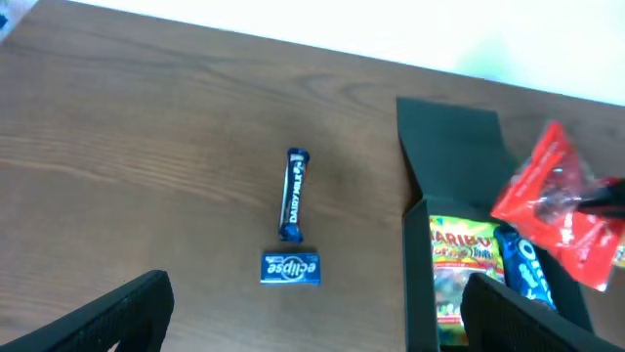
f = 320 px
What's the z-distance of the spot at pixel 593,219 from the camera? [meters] Around 0.300 m.
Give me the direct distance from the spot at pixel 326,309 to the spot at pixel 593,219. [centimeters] About 30.6 cm apart.
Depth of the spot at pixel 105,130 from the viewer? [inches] The spot at pixel 105,130 sits about 19.4 in away.
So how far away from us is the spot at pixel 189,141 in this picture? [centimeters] I'd say 50.1 cm.
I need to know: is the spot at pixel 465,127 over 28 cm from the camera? yes
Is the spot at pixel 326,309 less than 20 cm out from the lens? no
